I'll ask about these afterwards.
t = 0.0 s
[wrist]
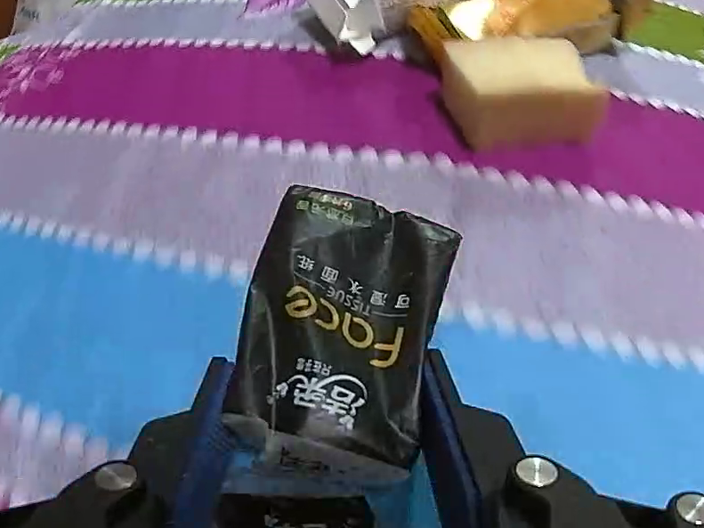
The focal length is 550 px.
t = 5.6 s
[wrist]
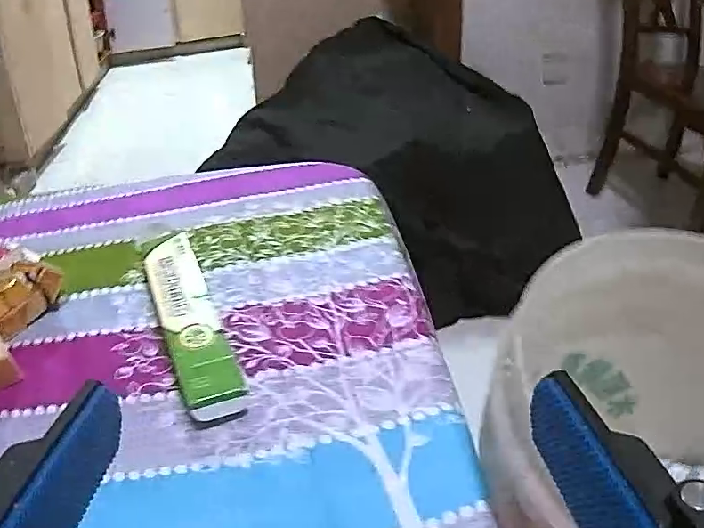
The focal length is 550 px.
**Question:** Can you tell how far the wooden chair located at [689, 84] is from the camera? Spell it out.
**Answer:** Forty-five inches

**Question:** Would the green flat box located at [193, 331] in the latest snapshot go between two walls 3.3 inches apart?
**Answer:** Yes

